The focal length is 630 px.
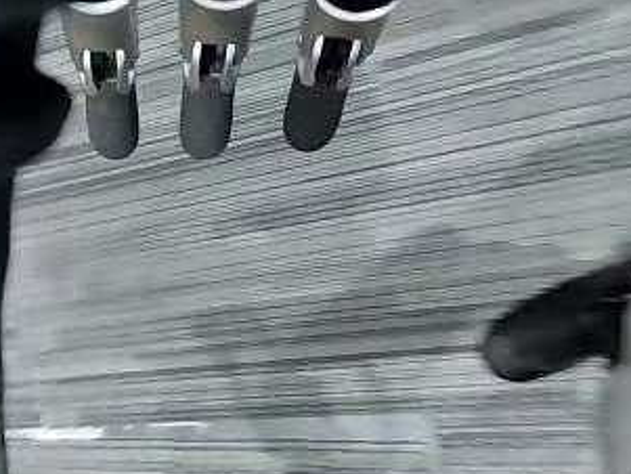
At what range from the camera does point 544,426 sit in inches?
24.62

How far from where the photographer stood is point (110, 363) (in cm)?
70.2

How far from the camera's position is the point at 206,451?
27.03 inches

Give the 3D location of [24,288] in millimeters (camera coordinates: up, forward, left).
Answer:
(-61, 722, 354)

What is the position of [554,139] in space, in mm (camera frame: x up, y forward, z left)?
(82, 627, -199)

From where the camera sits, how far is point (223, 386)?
682 mm

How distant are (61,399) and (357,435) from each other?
0.35m

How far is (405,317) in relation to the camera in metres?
0.65

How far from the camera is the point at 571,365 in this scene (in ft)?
1.92

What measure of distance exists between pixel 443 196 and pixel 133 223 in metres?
0.32

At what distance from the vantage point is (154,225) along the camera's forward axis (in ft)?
2.26

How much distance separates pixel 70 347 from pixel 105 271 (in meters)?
0.11

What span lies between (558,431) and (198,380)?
1.129 feet

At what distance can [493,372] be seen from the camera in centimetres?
62.1

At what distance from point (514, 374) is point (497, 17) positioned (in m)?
0.31

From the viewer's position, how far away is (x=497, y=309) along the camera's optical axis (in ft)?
2.09

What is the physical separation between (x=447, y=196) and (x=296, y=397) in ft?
0.81

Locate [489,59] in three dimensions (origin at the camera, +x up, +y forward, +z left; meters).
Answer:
(0.155, 0.633, -0.147)
